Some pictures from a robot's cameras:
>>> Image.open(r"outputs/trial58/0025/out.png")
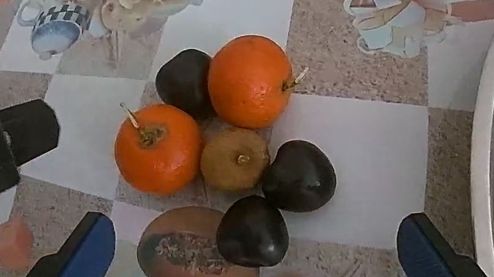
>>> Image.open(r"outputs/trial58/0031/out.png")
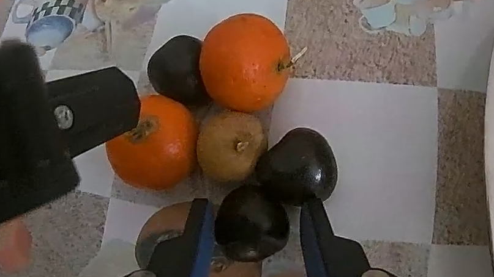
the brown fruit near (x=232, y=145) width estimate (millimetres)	23
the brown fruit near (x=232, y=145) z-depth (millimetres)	126
